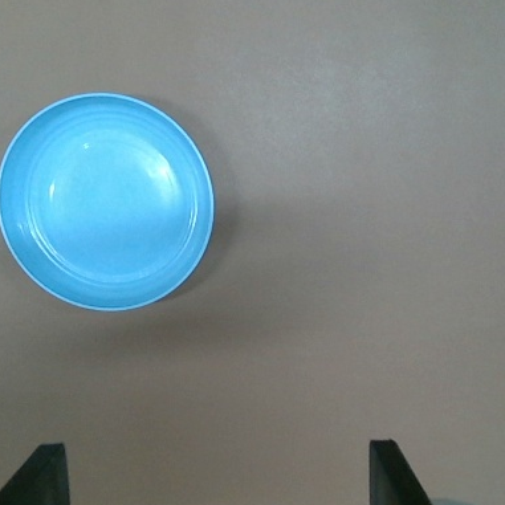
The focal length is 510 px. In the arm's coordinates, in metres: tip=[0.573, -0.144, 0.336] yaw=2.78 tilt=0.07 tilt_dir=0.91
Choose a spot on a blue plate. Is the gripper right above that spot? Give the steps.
Blue plate: pixel (108, 203)
Spot straight below the gripper: (245, 261)
Gap right in the image ≈ -0.128 m
Gap up in the image ≈ 0.059 m
Image right, in the arm's axes = (cos(yaw), sin(yaw)) = (cos(2.78), sin(2.78)) = (-0.935, 0.354)
Image up, in the arm's axes = (-sin(yaw), cos(yaw)) = (-0.354, -0.935)
Move = gap right × image right + gap up × image up = -0.128 × (-0.935, 0.354) + 0.059 × (-0.354, -0.935) = (0.099, -0.100) m
New position = tip + move = (0.573, -0.144) + (0.099, -0.100) = (0.672, -0.244) m
Length of the move = √(0.099² + (-0.100)²) = 0.141 m
Lined up (within 0.02 m)? 0.141 ≥ 0.02, so no
